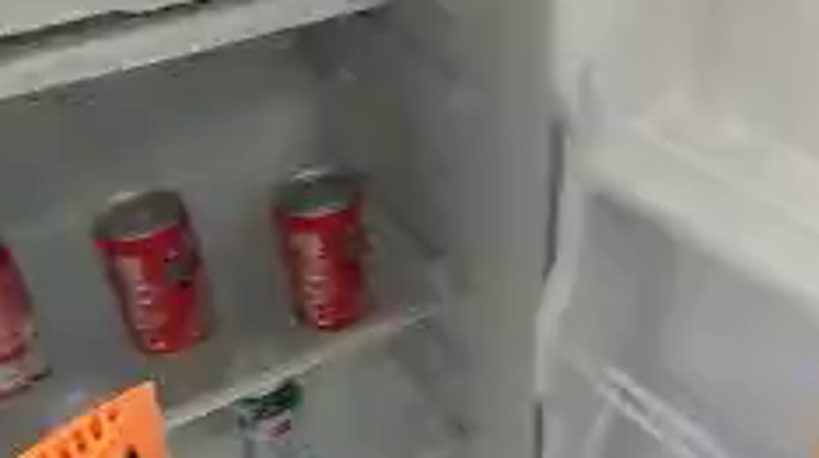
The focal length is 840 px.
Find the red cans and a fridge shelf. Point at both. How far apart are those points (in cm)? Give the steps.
Red cans: at (148, 281), depth ≈ 52.6 cm
Fridge shelf: at (239, 323), depth ≈ 61.7 cm
Offset in the image plane ≈ 4.8 cm
Depth offset = 61.7 - 52.6 = 9.1 cm
Total distance = √(offset in the image plane² + depth offset²) = √(4.8² + 9.1²) = 10.3 cm
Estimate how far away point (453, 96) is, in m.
0.529
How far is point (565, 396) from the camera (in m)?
0.435
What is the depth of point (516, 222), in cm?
52.2
